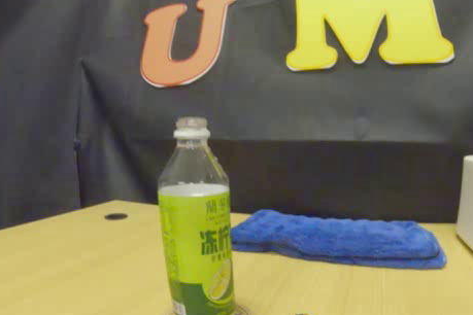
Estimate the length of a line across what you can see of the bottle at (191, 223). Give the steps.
True size: about 6.0 cm
Edge pixels: (160, 225), (230, 221)
Size in pixels = sqrt((230 - 160)^2 + (225 - 221)^2) = 70 px
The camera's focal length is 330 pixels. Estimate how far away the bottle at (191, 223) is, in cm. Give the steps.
Distance = focal length * true size / size in pixels = 330 * 6.0 / 70 = 28.3 cm
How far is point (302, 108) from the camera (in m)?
0.713
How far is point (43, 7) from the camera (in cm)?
88.8
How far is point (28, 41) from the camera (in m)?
0.871
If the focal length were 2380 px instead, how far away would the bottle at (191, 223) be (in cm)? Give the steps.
Distance = focal length * true size / size in pixels = 2380 * 6.0 / 70 = 204.0 cm
